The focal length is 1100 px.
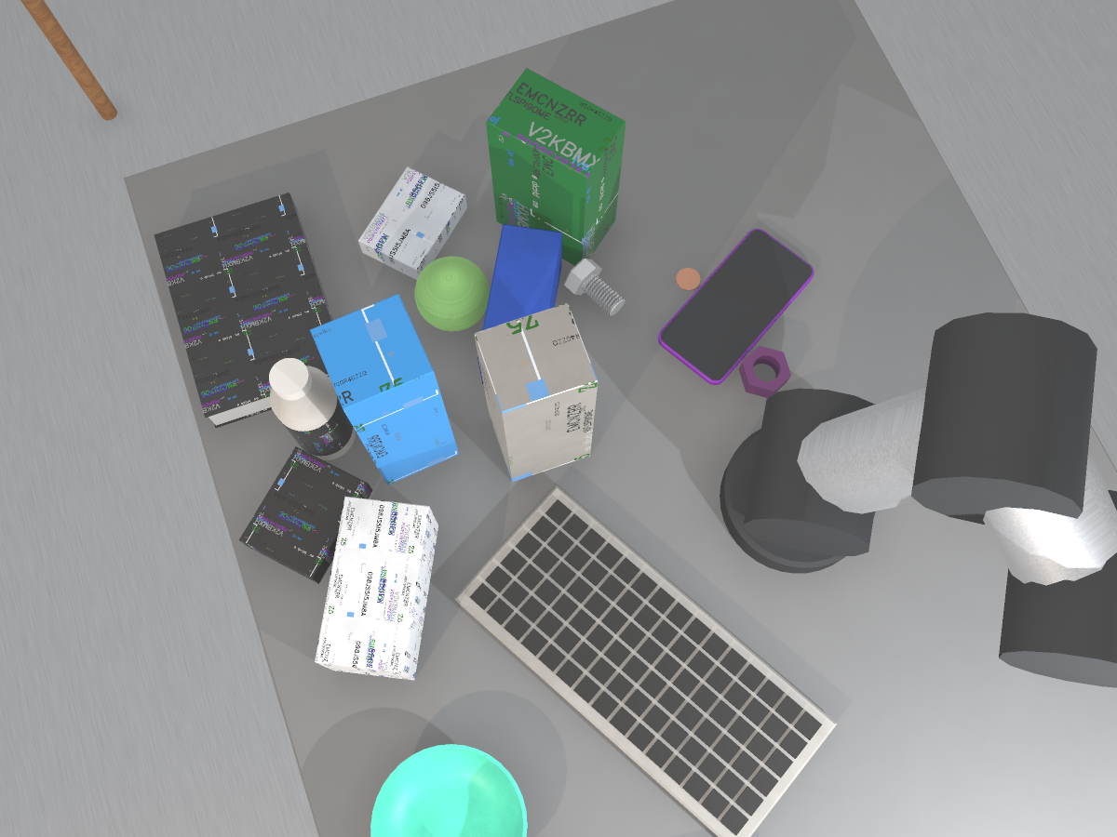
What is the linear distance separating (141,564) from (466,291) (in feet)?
3.141

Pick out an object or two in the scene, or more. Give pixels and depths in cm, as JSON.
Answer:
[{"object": "box", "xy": [387, 388], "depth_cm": 76.2}]

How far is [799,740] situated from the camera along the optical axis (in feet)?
2.875

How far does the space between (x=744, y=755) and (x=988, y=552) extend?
277 millimetres

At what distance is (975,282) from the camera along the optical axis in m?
1.018

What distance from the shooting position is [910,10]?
1967 mm

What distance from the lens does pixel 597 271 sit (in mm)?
997

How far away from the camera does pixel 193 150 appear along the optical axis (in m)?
1.877

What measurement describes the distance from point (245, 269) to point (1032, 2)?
1624 millimetres

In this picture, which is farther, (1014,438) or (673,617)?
(673,617)

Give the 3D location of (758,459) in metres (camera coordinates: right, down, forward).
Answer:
(0.157, 0.033, 0.864)

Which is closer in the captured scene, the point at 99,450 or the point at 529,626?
the point at 529,626

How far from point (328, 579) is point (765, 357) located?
42.8 cm

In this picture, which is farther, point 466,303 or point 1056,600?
point 466,303

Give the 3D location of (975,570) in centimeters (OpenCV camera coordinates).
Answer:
(35.6, 13.0, 93.5)

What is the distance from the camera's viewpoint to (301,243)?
3.263 feet

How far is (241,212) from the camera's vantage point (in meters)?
1.004

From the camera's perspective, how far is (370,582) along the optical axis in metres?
0.857
